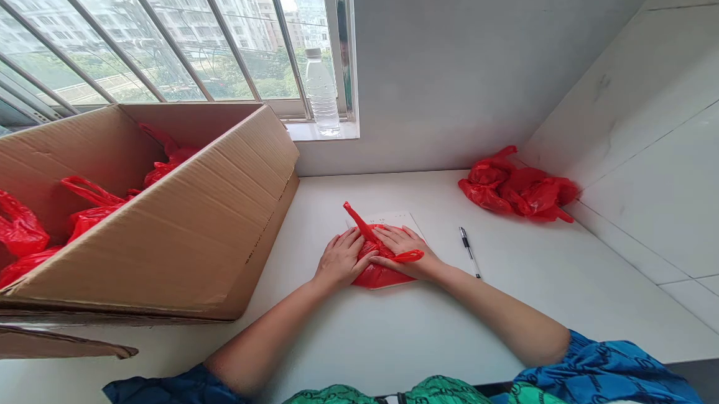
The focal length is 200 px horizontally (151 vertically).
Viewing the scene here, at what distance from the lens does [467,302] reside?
309mm

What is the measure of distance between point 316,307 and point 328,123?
0.540m

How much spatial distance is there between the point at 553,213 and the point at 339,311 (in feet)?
1.809

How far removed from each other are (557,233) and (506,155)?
1.079ft

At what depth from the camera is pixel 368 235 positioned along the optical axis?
406 millimetres

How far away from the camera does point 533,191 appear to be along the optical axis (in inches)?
19.15

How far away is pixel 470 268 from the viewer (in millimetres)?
387

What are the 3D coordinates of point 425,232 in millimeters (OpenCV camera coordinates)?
(157, 96, 459)

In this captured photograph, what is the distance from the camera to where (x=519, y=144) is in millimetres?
587

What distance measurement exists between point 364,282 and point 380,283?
0.094ft

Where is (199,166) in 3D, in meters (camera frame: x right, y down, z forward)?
(-0.190, -0.056, 0.241)

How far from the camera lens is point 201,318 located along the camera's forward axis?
0.284 meters

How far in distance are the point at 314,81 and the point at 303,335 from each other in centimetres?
62.3

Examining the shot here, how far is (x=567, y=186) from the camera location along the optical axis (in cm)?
46.5

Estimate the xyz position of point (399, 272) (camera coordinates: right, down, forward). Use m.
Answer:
(0.073, 0.171, 0.360)

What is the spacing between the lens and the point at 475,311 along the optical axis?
0.305 m

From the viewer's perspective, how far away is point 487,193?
1.598 ft

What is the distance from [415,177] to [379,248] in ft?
1.270
